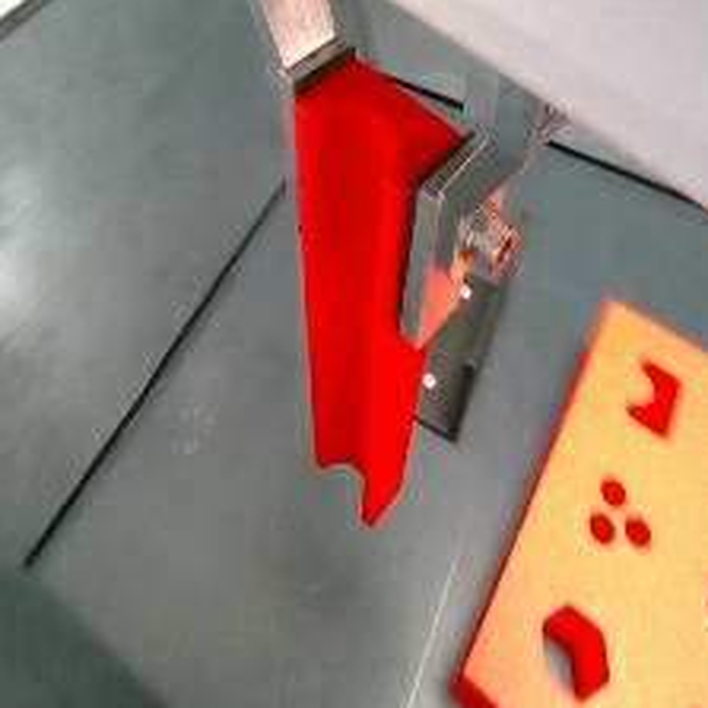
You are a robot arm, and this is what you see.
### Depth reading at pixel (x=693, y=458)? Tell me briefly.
12.1 inches.

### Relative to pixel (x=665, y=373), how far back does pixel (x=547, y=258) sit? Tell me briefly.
Roughly 4.5 inches.

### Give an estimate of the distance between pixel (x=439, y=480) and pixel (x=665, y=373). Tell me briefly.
Best guess: 6.3 inches.

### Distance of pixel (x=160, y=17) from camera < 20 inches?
yep

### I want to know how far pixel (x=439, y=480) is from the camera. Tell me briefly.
14.1 inches from the camera.

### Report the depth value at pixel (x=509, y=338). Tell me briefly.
Looks like 16.2 inches.

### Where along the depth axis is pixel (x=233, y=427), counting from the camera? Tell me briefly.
About 14.8 inches.

